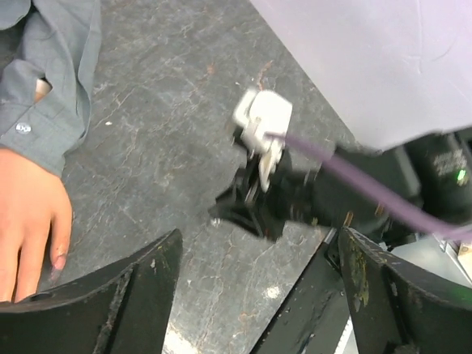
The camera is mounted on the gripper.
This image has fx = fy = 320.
The TCP must translate sideways to align with the grey sleeve at <58, 50>, by 9.4 in left.
Measured along the approach axis, the fingertips are short of the grey sleeve at <58, 50> by 11.3 in.
